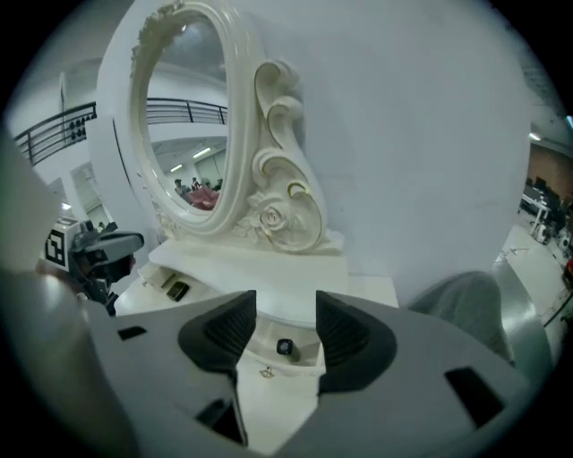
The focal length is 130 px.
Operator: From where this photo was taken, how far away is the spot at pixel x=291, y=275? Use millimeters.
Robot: 242
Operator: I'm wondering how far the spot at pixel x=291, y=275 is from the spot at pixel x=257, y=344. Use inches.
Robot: 6.4
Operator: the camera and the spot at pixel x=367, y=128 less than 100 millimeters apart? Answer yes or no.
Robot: No
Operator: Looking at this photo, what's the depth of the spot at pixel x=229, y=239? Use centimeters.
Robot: 33.7
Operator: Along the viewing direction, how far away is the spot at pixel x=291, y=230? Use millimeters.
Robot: 242
